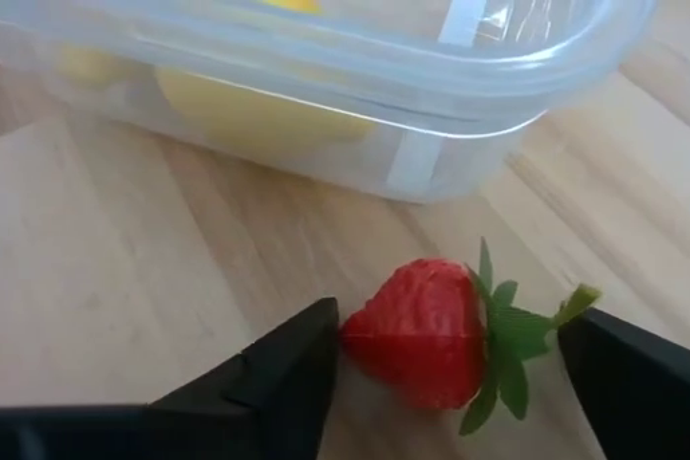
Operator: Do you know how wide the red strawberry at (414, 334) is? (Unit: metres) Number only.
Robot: 0.028
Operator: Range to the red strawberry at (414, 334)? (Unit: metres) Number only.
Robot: 0.083
